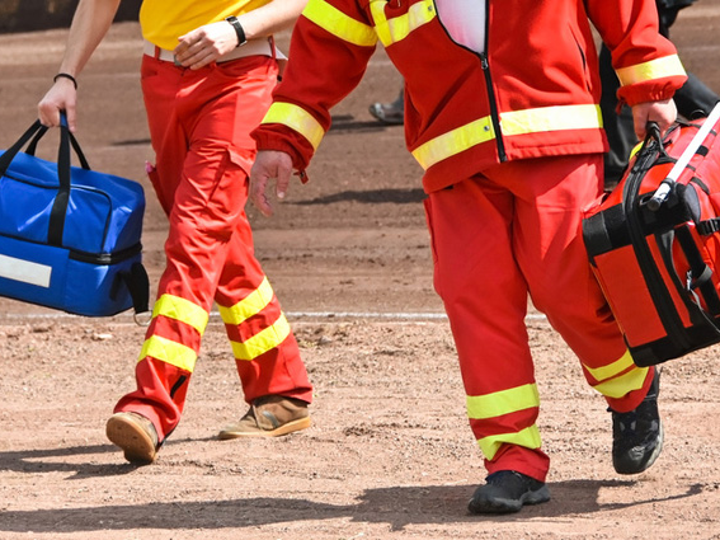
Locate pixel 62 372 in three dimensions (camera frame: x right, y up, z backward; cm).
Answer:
(-133, -46, -1327)

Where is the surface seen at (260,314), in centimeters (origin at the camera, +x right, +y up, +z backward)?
(-36, -16, -1074)

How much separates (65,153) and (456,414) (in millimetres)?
1944

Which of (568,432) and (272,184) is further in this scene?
(272,184)

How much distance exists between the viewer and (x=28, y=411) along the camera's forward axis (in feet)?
39.3

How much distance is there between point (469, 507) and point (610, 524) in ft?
1.74

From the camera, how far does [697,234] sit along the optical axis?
7704 mm

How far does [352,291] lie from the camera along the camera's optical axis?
1644 cm

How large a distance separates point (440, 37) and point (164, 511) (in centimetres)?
167

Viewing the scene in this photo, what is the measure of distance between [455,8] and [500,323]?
90 cm

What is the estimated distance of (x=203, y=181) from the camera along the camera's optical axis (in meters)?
9.99

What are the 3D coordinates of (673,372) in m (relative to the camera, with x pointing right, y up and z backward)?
(1.25, -0.41, -11.85)

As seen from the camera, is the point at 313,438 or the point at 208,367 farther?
the point at 208,367

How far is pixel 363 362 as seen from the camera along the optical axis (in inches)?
511

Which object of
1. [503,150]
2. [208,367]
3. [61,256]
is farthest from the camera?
[208,367]

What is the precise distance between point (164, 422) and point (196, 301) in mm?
434

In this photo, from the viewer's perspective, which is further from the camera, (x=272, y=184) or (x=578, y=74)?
(x=272, y=184)

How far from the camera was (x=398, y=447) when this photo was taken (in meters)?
10.2

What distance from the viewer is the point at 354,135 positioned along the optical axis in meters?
25.8

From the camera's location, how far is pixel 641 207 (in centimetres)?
776

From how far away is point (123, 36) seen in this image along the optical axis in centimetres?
3984

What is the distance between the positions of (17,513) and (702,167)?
2.37m

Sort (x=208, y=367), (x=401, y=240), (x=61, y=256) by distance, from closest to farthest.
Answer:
(x=61, y=256) < (x=208, y=367) < (x=401, y=240)
